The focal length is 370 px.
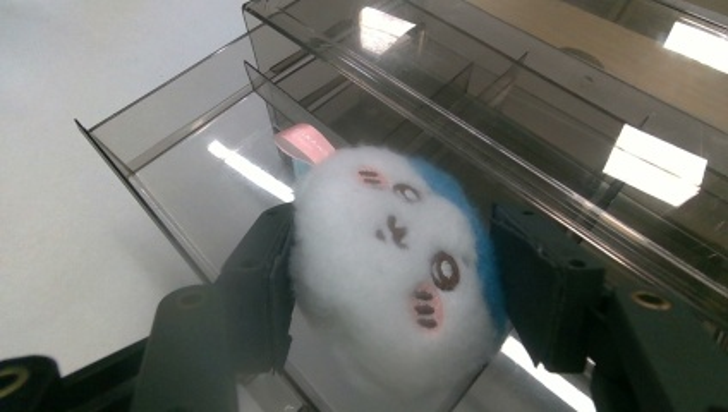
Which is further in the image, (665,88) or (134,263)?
(665,88)

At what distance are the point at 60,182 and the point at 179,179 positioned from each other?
7.3 centimetres

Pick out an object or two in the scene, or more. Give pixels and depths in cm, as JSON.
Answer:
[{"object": "small white plush toy", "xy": [392, 265], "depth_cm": 8.8}]

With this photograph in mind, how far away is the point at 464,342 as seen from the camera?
8.6 centimetres

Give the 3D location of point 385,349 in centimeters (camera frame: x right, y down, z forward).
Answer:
(0.5, 3.2, 8.3)

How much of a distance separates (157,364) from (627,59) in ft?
1.321

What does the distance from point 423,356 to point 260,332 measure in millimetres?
36

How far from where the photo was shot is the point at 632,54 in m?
0.327

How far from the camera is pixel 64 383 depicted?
0.180 feet

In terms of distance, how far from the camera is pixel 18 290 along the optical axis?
19.6 centimetres

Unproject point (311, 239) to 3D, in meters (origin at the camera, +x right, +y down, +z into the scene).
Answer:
(-0.013, 0.008, 0.091)

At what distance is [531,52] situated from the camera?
0.695 feet

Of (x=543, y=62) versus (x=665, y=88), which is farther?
(x=665, y=88)

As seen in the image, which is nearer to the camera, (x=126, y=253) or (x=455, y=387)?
(x=455, y=387)

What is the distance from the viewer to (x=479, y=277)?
0.301 feet

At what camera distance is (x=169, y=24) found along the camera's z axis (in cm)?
31.0

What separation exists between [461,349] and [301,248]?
1.73 inches

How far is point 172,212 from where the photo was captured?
22.0 cm
